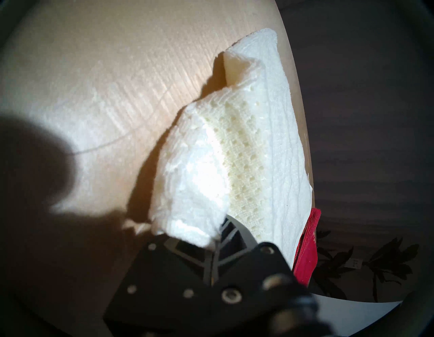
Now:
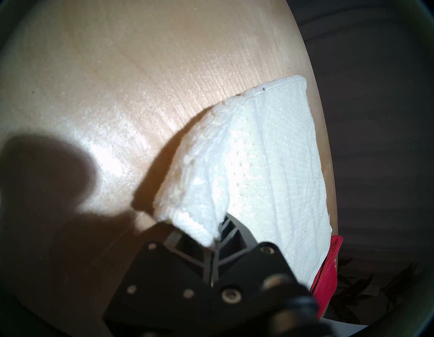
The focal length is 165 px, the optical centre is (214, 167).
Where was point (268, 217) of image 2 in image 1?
[224, 183]
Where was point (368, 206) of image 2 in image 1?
[344, 179]
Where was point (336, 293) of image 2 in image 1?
[317, 266]
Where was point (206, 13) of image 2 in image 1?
out of view
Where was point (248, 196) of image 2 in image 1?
[189, 152]
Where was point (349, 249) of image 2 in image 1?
[327, 221]
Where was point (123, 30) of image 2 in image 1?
out of view
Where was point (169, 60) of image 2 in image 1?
out of view
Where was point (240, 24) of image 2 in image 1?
out of view
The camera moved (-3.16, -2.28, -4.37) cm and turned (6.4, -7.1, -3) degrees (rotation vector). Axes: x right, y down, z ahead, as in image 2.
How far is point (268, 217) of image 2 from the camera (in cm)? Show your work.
Match in image 1: (224, 183)
Lens distortion: small
Without the rotation = (224, 183) rotated by (-6.4, 7.1, 3) degrees = (244, 203)
Parallax in x = 244 - 268 = -24 px
Pixels from centre = 244 - 214 = 30 px
Depth = (focal length · move right - pixels from centre · move ahead) / parallax = (165 · (-3.16) - 30 · (-4.37)) / (-24) = (-521.4 - (-131.1)) / (-24) = -390.3 / (-24) = 16.3 cm
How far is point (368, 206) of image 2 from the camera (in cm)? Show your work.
Match in image 1: (344, 179)
Lens distortion: too large to triangulate
Depth by eye ≈ 89.6 cm
